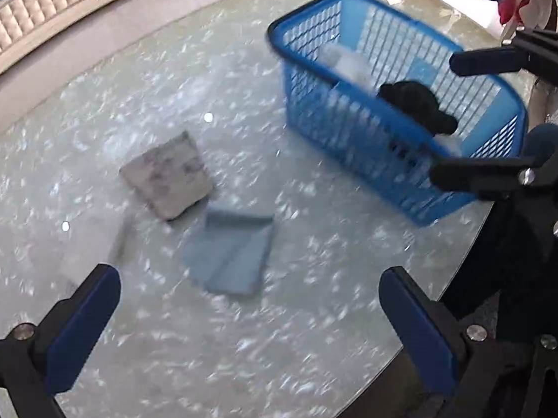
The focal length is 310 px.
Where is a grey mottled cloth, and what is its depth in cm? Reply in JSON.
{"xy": [168, 176], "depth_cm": 32.8}
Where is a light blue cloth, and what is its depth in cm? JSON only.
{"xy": [233, 252], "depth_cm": 29.5}
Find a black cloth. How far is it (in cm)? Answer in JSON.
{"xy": [413, 101], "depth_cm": 26.9}
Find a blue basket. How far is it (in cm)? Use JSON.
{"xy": [343, 6], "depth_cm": 31.7}
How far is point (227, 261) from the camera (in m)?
0.291
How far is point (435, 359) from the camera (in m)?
0.061
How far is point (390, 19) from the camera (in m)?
0.302
